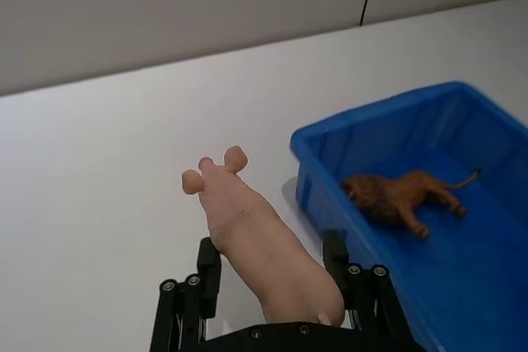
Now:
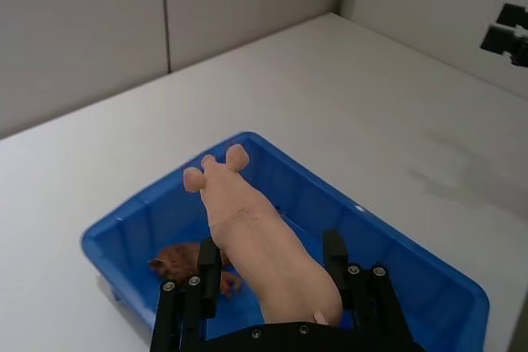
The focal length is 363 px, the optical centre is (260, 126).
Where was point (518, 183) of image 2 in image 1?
out of view
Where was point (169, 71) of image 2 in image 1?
[360, 23]
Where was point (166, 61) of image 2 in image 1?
[361, 13]
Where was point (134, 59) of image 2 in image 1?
[333, 3]
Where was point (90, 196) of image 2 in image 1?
[280, 116]
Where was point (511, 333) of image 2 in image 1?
out of view
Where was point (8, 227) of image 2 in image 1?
[212, 123]
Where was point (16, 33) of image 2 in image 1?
out of view
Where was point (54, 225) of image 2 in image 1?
[248, 132]
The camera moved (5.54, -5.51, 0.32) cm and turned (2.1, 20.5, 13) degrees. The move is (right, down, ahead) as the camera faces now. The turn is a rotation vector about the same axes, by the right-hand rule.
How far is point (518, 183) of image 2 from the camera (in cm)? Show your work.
In image 1: out of view, so can't triangulate
Depth by eye ≈ 44.5 cm
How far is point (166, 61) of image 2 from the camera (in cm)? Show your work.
In image 1: (361, 13)
Lens distortion: small
Corrected for the turn = (361, 13) rotated by (-2.1, -20.5, -13) degrees = (204, 25)
Parallax in x = 204 - 166 = 38 px
Pixels from centre = 204 - 260 = -56 px
Depth = (focal length * move right - pixels from centre * move ahead) / parallax = (363 * 5.54 - (-56) * 0.32) / 38 = (2011.02 - (-17.92)) / 38 = 2028.94 / 38 = 53.4 cm
